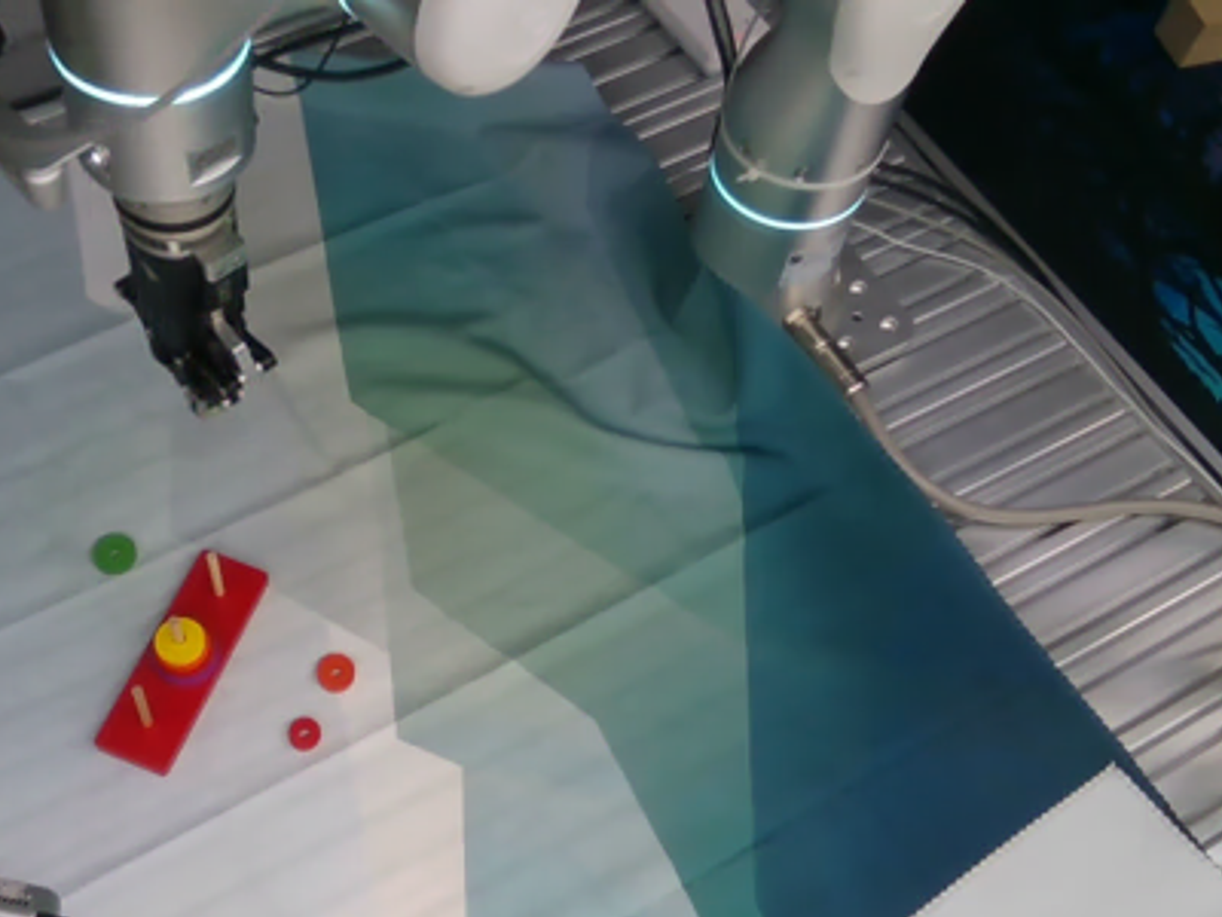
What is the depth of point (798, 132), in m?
1.005
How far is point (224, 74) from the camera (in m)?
0.703
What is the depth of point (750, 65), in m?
1.015
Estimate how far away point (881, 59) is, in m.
0.934
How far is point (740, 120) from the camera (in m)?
1.038
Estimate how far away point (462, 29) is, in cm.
63.2
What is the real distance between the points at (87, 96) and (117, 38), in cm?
5.6
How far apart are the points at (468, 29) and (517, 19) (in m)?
0.028
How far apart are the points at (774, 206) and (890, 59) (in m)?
0.153
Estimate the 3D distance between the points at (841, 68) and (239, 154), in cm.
43.6
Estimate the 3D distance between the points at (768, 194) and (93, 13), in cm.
58.6
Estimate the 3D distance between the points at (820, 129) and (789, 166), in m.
0.041
